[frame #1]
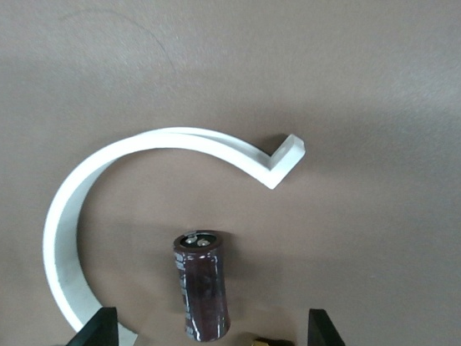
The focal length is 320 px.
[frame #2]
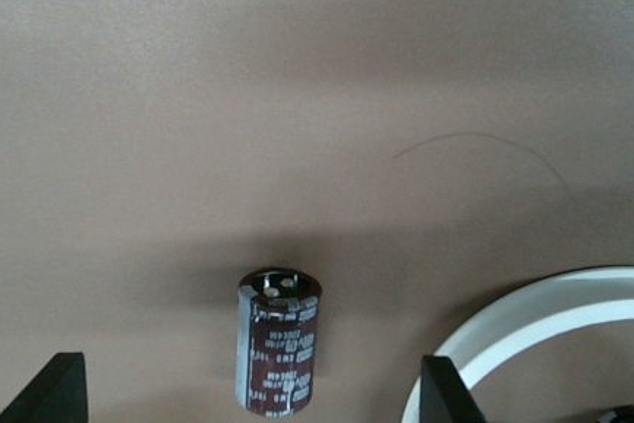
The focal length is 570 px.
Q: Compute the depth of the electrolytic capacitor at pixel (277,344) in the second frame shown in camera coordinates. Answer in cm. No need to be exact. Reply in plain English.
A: About 20 cm from the camera.
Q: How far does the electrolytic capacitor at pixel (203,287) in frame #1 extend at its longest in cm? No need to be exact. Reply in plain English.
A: 7 cm or so.
